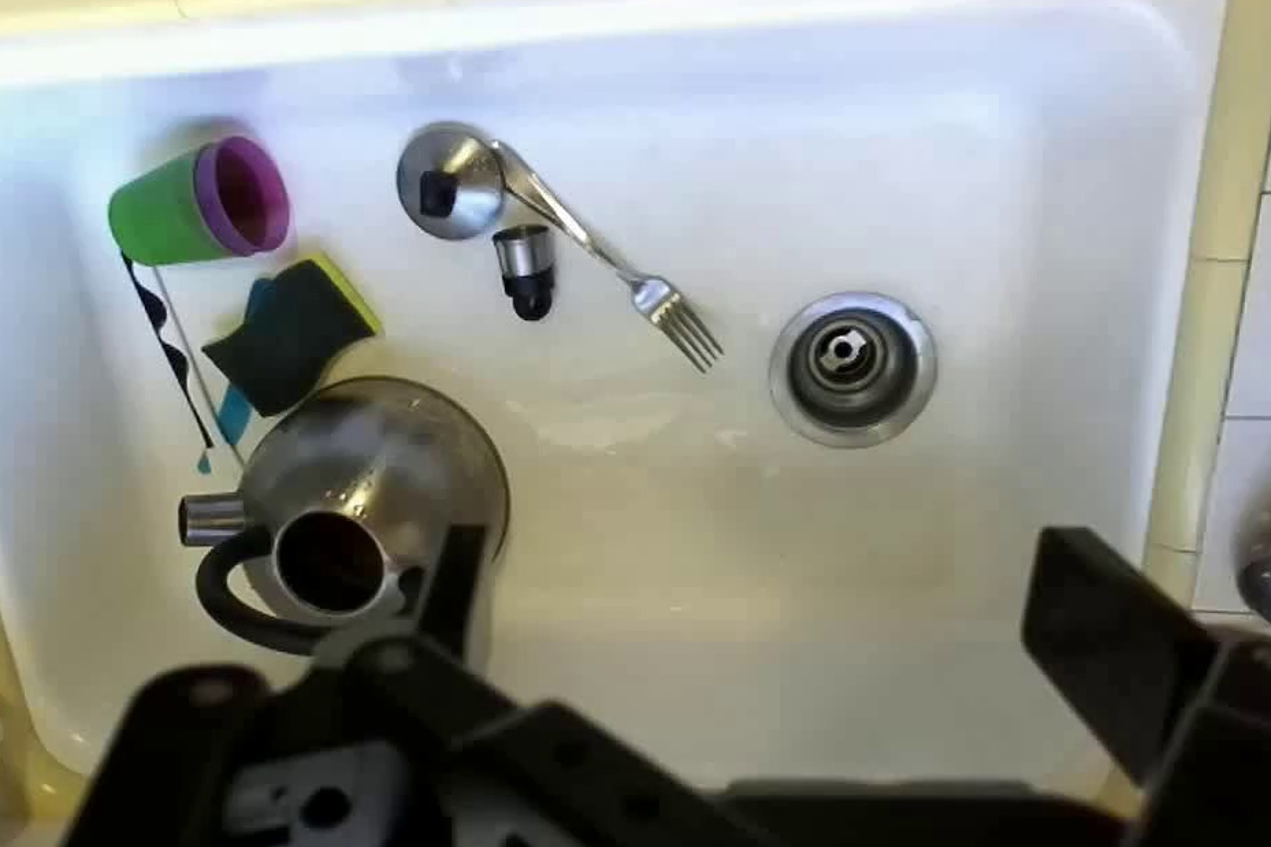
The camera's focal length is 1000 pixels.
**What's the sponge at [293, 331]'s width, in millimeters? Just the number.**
76

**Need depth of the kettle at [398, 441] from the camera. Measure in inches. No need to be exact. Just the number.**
27

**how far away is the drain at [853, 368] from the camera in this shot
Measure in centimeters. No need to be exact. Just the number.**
70

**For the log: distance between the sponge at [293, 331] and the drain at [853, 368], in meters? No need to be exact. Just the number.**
0.40

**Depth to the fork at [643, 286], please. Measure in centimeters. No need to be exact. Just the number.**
69

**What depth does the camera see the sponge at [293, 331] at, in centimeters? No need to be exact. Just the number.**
72

